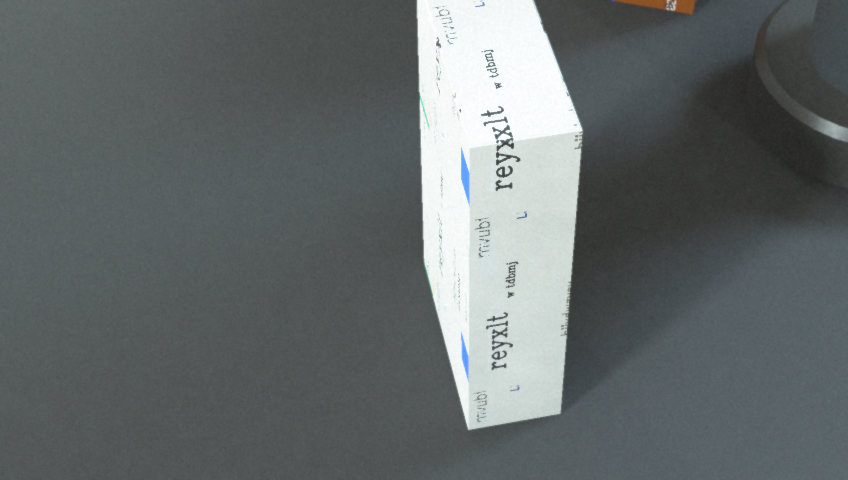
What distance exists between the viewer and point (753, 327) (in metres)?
0.672

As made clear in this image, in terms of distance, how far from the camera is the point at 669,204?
2.357ft

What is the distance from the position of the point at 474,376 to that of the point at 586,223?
0.125m

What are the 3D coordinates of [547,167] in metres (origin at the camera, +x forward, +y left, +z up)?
(0.536, -0.041, 0.024)

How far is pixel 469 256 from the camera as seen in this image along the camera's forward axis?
562mm

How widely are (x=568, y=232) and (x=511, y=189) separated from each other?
34 mm

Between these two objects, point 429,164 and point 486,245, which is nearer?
point 486,245

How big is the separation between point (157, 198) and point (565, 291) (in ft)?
0.731

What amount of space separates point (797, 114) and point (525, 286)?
0.194 m

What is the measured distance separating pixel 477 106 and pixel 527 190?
3.3cm

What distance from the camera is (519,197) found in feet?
1.785

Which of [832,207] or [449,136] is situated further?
[832,207]

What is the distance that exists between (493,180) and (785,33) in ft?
0.849

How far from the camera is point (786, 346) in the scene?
2.183ft

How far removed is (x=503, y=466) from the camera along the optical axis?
2.066 ft

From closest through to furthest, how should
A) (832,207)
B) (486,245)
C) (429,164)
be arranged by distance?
(486,245)
(429,164)
(832,207)

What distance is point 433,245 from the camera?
2.151 feet

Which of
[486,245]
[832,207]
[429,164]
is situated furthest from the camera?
[832,207]

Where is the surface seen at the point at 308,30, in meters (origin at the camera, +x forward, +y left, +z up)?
(0.799, 0.057, 0.103)

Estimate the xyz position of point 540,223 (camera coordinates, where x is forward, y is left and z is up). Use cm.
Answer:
(55.6, -4.0, 0.6)

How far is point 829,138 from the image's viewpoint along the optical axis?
2.303ft

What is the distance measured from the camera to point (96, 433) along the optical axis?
643mm

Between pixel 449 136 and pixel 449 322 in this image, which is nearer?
pixel 449 136
